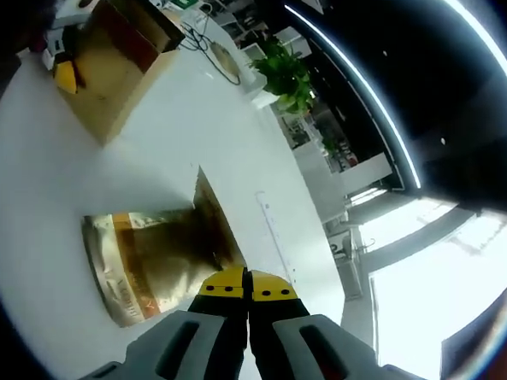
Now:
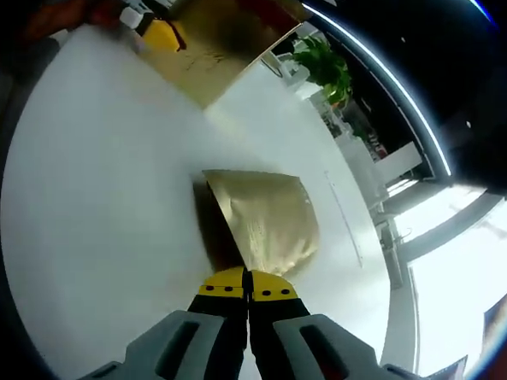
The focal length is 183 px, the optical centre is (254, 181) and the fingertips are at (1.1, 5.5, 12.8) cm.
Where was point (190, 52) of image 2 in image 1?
[89, 90]
